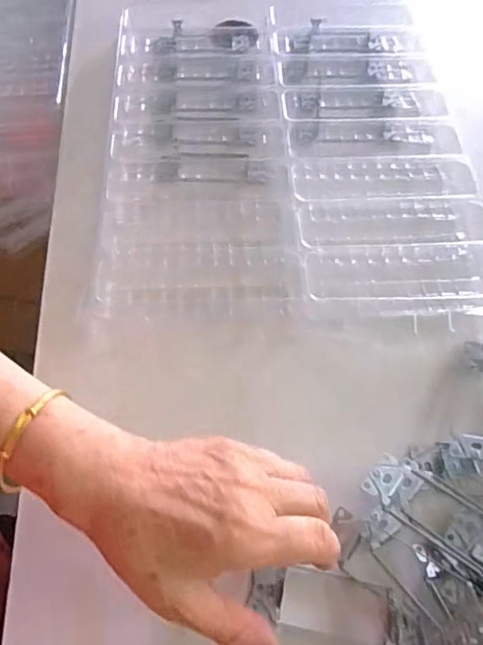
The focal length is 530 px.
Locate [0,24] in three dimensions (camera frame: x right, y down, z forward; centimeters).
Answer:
(-30.0, -37.0, 66.3)

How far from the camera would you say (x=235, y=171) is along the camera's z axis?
0.516 m

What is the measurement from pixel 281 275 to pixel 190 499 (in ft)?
0.770

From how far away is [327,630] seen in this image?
326 millimetres

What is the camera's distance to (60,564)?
33.8cm

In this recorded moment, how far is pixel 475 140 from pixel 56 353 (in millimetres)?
982

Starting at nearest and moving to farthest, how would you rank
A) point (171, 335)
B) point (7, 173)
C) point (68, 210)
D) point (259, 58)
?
1. point (171, 335)
2. point (68, 210)
3. point (259, 58)
4. point (7, 173)

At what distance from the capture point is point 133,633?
325 mm

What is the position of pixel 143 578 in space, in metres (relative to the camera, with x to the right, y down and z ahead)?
(-0.051, 0.131, 0.269)

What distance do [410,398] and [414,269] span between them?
12.2 cm

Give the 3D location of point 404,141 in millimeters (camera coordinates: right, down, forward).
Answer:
(164, -182, 550)

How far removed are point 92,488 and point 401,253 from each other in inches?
13.02

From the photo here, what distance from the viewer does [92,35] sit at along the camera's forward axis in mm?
675

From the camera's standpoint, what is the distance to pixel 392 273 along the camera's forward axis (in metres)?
0.467

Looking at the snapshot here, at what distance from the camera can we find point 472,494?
0.368 metres

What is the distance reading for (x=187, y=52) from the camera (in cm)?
61.7

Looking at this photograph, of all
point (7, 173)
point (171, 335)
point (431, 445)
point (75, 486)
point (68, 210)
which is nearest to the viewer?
point (75, 486)

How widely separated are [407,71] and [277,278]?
323 millimetres

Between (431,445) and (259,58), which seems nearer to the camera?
(431,445)

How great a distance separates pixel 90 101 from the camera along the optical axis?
58.3 centimetres

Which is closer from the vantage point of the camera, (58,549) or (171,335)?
(58,549)

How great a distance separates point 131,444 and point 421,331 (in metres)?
0.250

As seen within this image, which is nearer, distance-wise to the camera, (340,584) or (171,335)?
(340,584)
